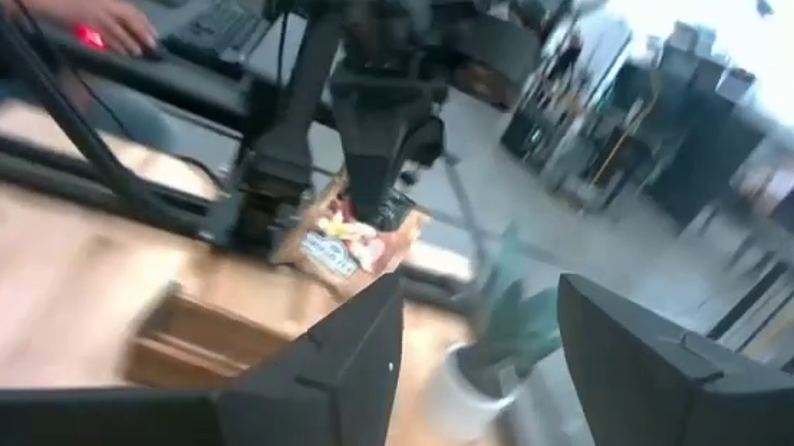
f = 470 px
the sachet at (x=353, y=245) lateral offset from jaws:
Left 2 inches
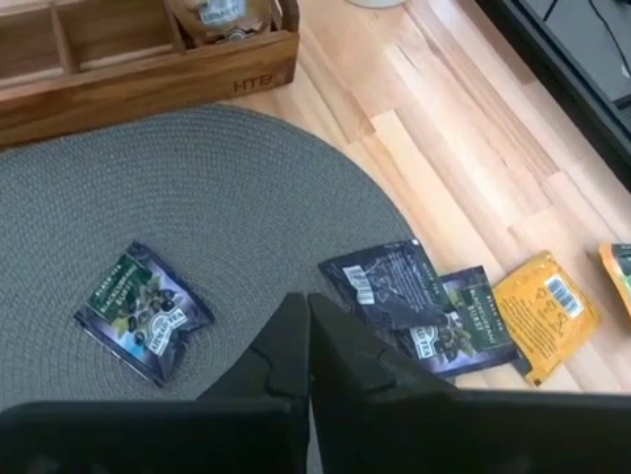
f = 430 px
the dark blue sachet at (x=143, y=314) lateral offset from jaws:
Left 3 inches
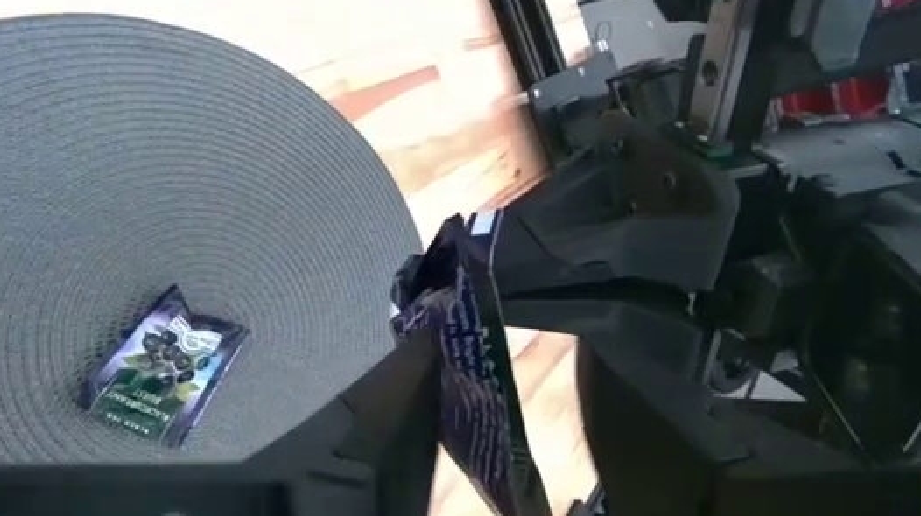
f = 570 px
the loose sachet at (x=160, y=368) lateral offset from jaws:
Left 7 inches
